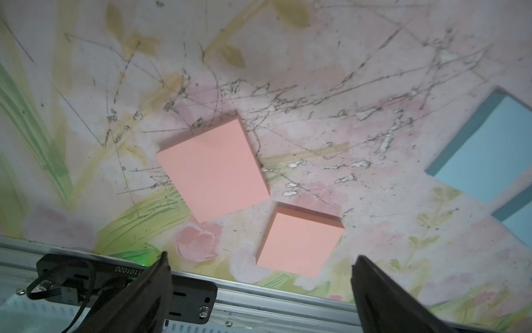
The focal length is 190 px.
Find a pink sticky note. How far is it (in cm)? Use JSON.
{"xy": [211, 168], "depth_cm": 16.3}
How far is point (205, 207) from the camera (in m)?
0.179
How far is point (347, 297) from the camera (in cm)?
26.3
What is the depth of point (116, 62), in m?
0.137
